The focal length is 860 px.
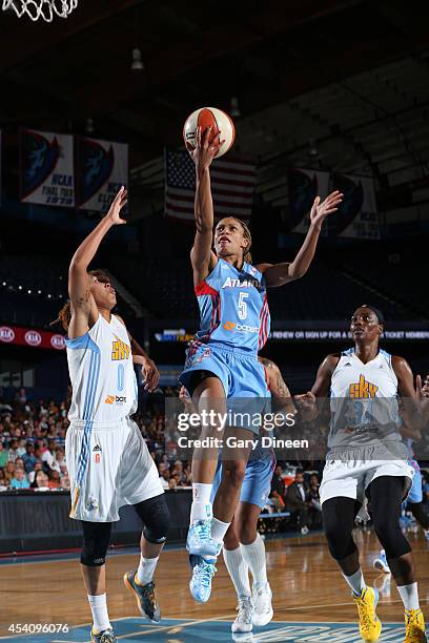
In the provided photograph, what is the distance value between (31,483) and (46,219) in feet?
51.9

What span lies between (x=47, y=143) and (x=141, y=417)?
7790 millimetres

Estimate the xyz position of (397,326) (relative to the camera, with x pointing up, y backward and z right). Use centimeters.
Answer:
(-17, -3116, 666)

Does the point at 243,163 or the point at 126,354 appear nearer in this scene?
the point at 126,354

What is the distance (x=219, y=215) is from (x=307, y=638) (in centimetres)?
2061

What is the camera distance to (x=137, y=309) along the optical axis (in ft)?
103

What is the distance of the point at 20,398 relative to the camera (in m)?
22.0

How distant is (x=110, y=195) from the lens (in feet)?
79.8

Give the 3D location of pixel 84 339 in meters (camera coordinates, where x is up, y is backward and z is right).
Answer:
(-0.12, -5.61, -0.85)

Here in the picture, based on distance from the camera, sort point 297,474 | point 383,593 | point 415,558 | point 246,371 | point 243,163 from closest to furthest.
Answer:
1. point 246,371
2. point 383,593
3. point 415,558
4. point 297,474
5. point 243,163

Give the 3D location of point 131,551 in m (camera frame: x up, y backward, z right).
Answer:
(-3.72, -13.91, -1.34)

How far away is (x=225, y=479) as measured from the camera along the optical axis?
533 centimetres

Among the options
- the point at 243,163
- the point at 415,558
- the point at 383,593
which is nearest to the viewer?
the point at 383,593

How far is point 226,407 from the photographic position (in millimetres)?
5258

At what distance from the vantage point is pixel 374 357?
6020mm

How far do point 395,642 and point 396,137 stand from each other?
2779 cm

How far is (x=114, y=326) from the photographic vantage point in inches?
231

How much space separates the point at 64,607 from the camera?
7617mm

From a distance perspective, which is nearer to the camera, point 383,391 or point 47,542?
point 383,391

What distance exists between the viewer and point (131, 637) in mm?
5961

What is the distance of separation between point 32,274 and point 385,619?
956 inches

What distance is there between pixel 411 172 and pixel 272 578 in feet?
85.9

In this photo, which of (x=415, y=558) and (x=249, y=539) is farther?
(x=415, y=558)
